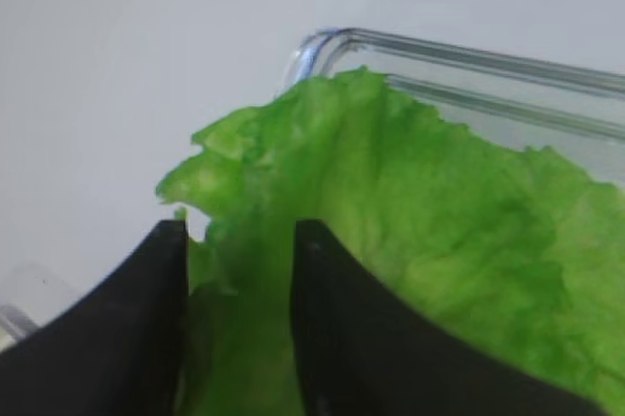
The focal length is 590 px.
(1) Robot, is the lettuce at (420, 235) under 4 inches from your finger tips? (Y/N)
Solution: Y.
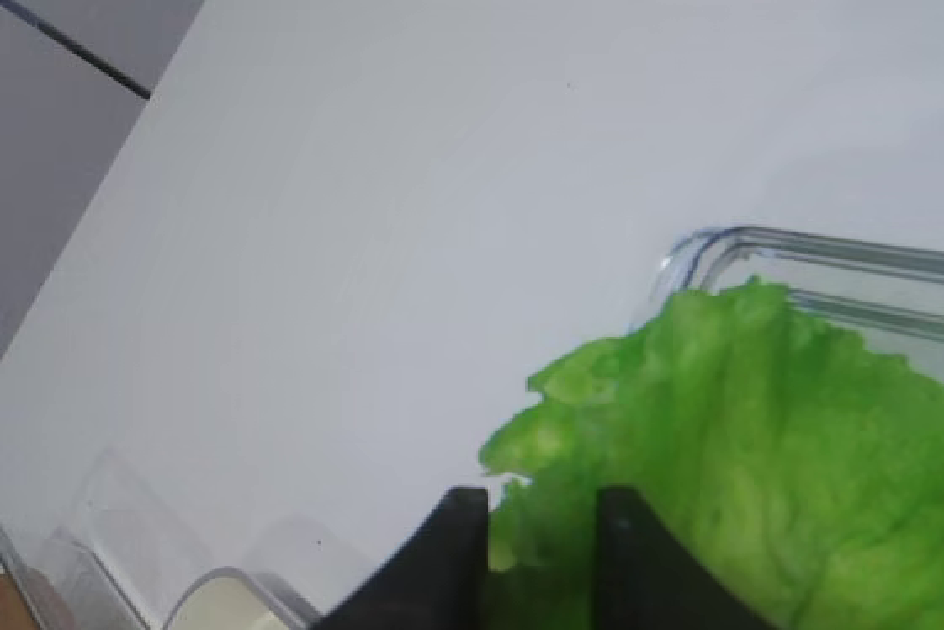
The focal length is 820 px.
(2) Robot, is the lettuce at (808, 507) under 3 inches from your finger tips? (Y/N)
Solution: Y.
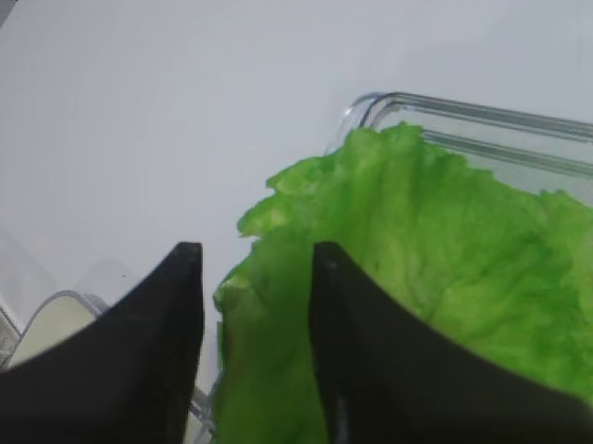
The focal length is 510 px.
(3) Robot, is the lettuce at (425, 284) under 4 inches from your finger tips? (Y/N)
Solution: Y.
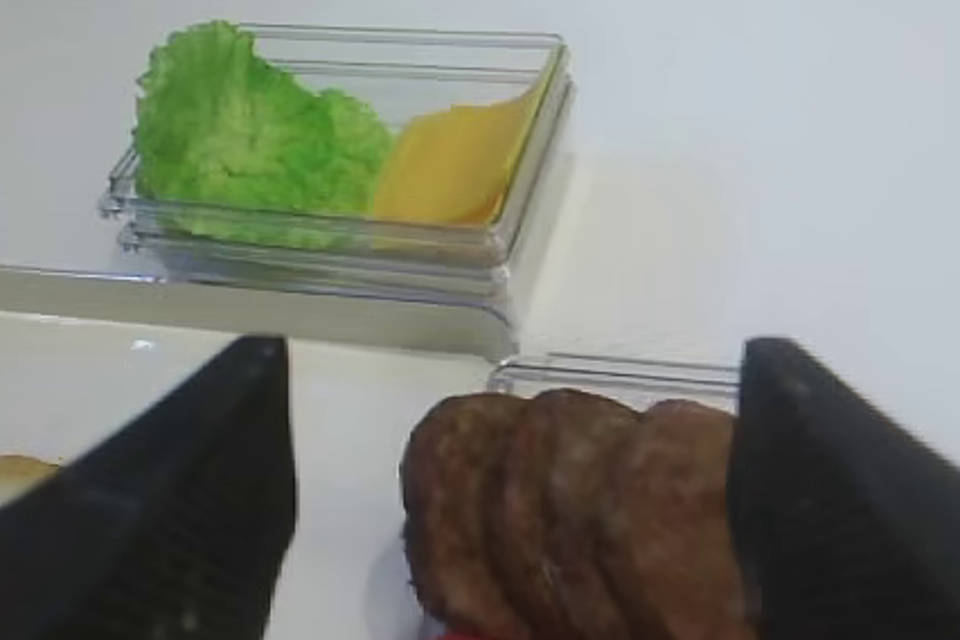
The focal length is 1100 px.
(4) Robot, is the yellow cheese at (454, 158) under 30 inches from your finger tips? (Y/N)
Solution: Y.
